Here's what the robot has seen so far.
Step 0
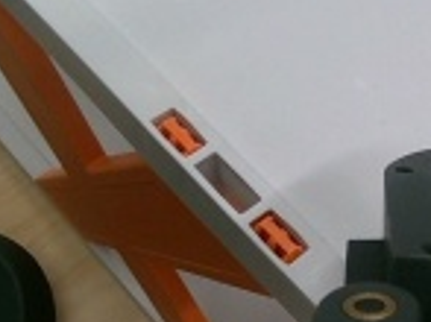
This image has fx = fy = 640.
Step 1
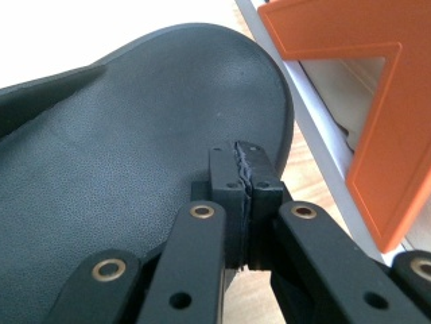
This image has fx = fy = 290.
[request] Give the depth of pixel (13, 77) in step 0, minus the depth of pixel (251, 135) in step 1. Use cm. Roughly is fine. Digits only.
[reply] 6
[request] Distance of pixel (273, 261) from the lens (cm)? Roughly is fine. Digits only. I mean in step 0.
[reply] 9
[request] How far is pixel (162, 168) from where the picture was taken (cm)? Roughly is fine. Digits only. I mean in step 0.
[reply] 12
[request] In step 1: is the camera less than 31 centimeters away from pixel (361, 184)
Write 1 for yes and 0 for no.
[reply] 1
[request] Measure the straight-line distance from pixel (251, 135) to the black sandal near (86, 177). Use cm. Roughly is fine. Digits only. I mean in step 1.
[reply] 7
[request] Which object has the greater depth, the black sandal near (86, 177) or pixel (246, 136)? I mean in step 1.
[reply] pixel (246, 136)
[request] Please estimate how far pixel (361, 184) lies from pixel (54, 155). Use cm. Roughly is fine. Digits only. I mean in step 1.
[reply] 13
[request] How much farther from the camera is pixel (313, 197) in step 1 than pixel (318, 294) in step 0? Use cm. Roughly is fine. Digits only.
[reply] 6
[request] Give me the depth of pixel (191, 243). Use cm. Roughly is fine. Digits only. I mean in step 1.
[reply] 6
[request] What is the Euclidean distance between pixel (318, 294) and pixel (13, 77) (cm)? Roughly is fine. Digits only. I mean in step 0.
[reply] 13
